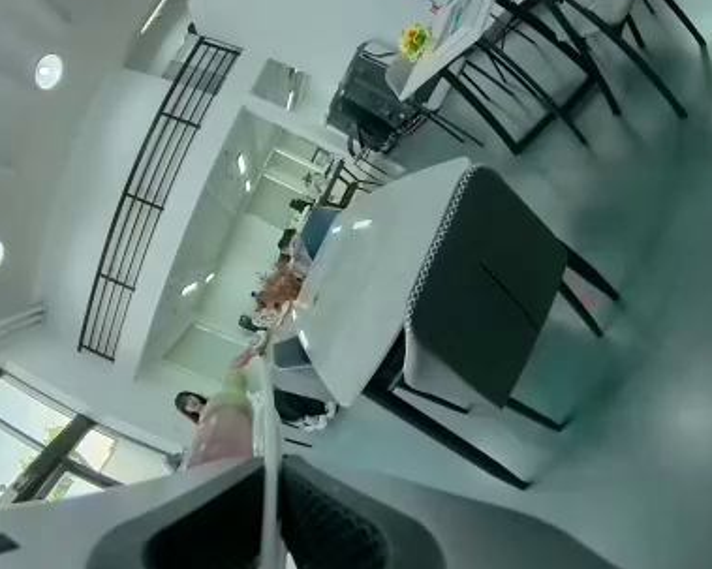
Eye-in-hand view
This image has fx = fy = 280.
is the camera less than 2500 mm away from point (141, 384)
Nope.
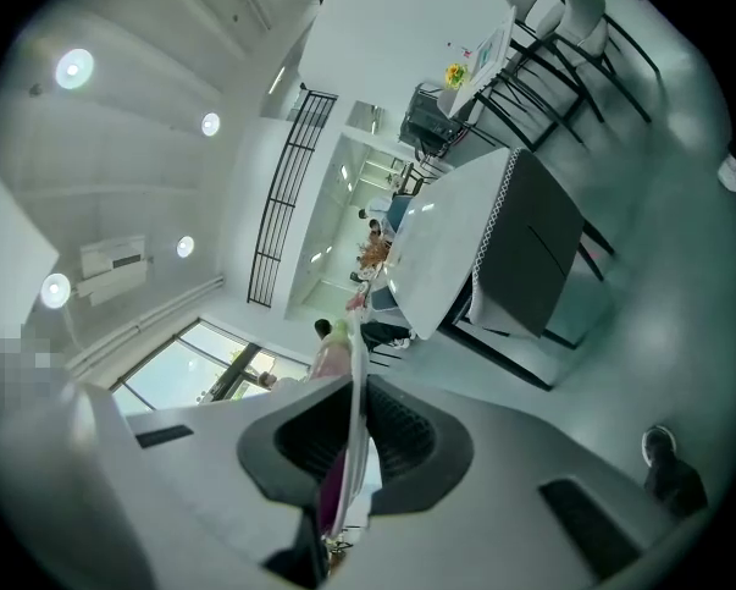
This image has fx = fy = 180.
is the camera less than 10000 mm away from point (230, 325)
Yep.
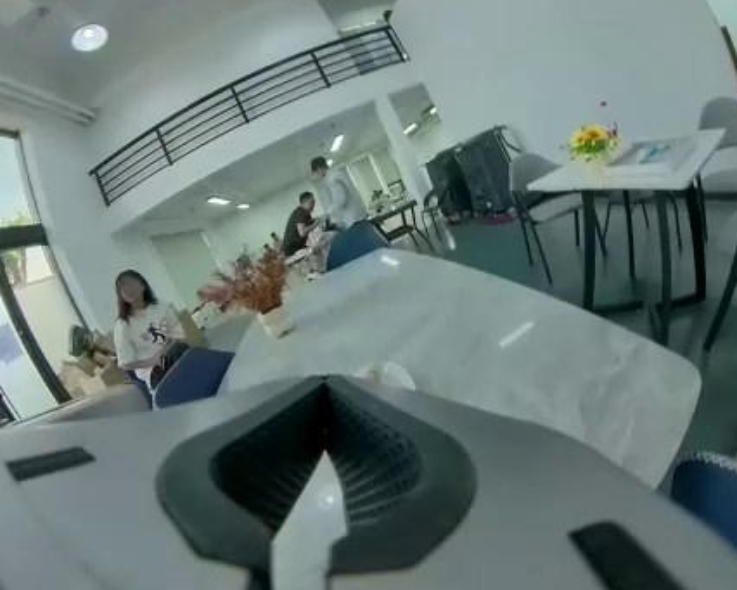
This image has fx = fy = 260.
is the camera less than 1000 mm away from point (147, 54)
Nope.
